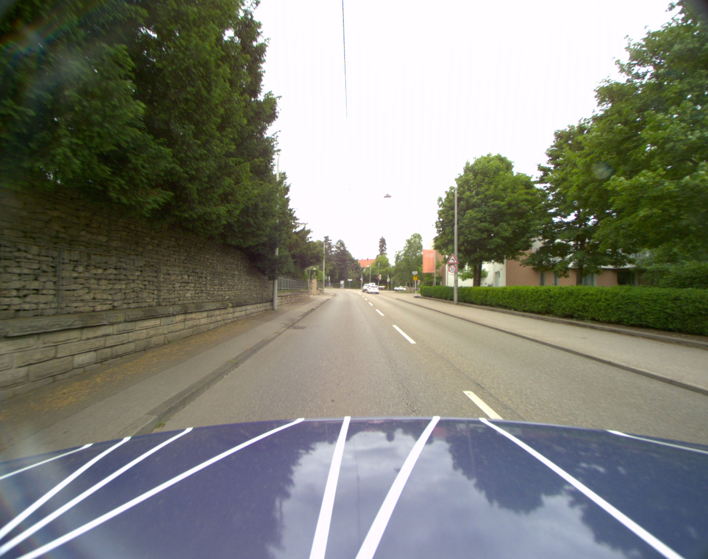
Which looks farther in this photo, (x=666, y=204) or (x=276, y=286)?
(x=276, y=286)

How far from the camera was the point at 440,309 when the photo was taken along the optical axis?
17.5 m

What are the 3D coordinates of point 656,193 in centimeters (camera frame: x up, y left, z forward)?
(223, -786, 711)

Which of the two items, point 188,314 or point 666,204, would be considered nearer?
point 188,314

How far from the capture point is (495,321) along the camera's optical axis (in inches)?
479

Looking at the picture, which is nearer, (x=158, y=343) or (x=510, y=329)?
(x=158, y=343)

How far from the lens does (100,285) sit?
14.6ft

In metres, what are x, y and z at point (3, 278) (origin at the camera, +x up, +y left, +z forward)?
(0.01, 4.38, 3.18)

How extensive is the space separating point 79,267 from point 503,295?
54.5 ft

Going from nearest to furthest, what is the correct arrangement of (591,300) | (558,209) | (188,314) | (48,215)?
(48,215)
(188,314)
(591,300)
(558,209)

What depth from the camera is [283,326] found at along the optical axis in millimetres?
9895

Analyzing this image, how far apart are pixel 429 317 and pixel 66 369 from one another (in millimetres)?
12587

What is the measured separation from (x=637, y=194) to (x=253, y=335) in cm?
1136

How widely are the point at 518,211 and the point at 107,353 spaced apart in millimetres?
21661

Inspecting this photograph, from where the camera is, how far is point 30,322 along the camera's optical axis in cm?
345

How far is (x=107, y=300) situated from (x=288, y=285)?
525 inches

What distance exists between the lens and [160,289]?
5.87 metres

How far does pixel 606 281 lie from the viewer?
30437mm

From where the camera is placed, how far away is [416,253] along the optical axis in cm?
5042

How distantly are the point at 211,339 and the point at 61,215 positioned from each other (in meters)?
4.21

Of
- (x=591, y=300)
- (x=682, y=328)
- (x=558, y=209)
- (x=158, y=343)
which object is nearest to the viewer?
(x=158, y=343)

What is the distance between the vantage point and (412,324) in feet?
36.4

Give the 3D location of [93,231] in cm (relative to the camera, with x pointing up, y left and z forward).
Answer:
(84, 458, 455)
